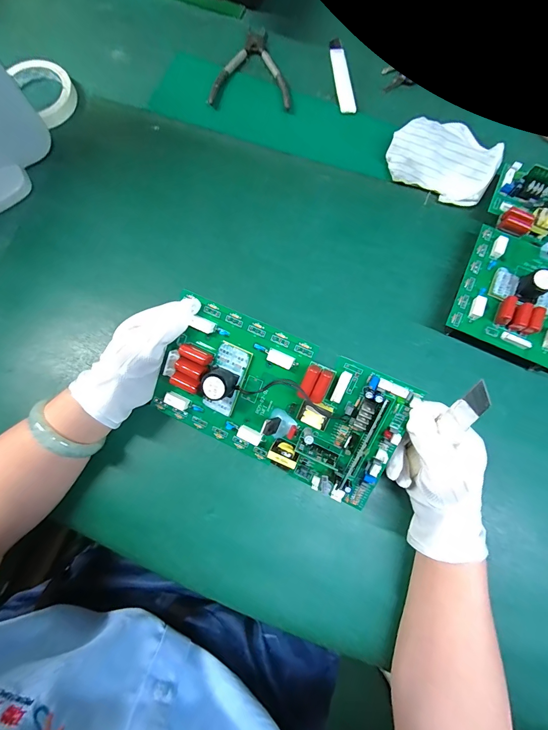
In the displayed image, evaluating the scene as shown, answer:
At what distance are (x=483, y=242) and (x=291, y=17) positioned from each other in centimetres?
44.8

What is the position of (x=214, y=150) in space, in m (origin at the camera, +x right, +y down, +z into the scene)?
(-0.077, -0.278, 0.415)

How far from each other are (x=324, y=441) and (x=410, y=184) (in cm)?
34.2

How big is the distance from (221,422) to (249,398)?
0.04 m

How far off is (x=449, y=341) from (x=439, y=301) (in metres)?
0.05

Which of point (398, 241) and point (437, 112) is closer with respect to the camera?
point (398, 241)

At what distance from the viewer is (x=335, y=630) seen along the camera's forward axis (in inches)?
12.11

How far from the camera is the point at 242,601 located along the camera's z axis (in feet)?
1.03

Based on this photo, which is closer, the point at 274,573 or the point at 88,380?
the point at 88,380

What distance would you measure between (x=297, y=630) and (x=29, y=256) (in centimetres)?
50.4

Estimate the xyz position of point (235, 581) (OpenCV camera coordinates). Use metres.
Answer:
(-0.038, 0.214, 0.316)

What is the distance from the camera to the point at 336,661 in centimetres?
37.4

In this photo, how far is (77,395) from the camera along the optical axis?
278 mm

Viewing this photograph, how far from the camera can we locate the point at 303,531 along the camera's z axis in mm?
332

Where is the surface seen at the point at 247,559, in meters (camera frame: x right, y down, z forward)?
(-0.026, 0.195, 0.321)

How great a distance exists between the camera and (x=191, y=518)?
0.33 meters

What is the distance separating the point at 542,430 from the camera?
0.34m

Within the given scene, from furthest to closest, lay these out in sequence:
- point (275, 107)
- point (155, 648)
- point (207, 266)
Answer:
point (275, 107) > point (207, 266) > point (155, 648)

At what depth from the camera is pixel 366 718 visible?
437 mm

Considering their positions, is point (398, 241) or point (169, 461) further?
point (398, 241)

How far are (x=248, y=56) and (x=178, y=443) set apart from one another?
53.2cm

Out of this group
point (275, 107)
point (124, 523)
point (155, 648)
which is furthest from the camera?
point (275, 107)

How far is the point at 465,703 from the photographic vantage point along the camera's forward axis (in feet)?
0.81
